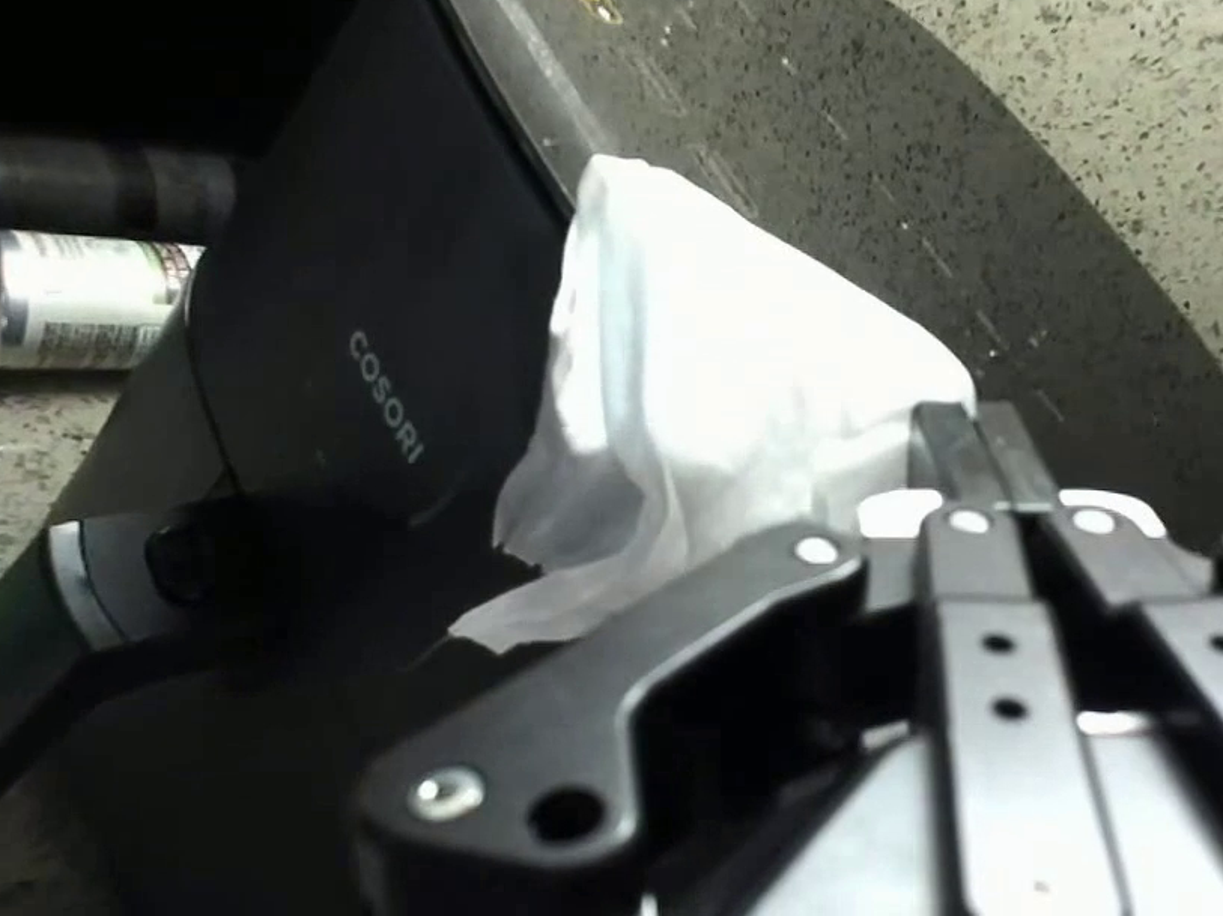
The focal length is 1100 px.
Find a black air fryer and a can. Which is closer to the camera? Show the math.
Black air fryer: at (203, 647), depth ~ 26.1 cm
Can: at (63, 297), depth ~ 41.8 cm
Compare the depths: 26.1 < 41.8
Closer to the camera: black air fryer
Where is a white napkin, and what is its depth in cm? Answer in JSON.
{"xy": [739, 384], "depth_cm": 17.0}
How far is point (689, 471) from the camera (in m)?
0.169
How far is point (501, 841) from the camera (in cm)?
7.8
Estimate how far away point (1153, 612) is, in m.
0.102
